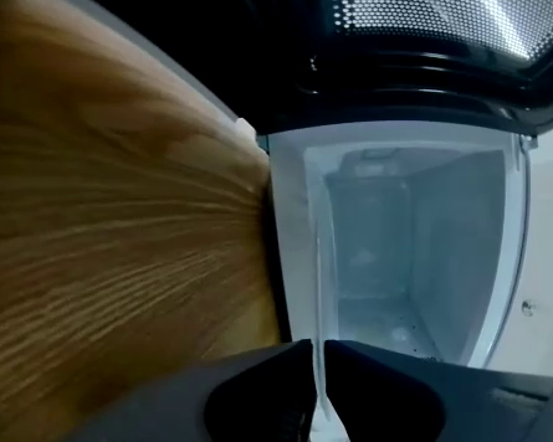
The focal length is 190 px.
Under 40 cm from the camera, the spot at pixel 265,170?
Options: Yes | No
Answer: Yes
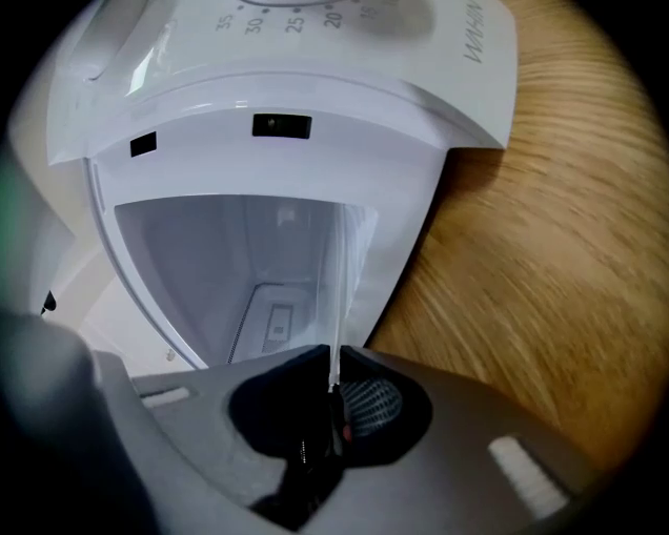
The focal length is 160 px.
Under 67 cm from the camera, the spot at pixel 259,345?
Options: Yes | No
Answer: Yes
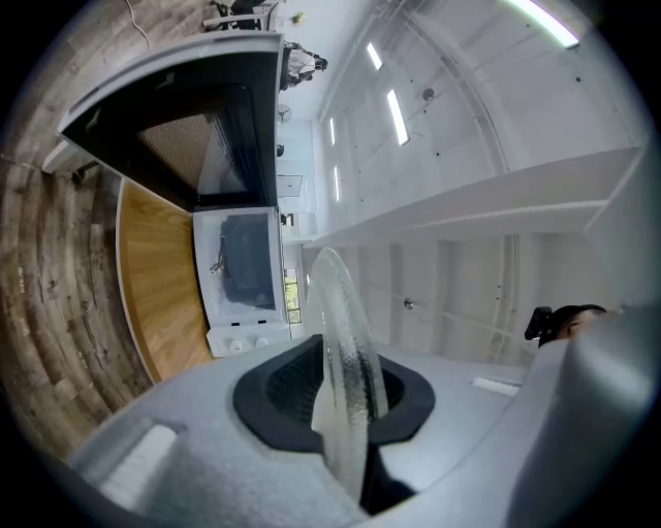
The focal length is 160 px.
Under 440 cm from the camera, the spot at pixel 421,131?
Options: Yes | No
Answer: Yes
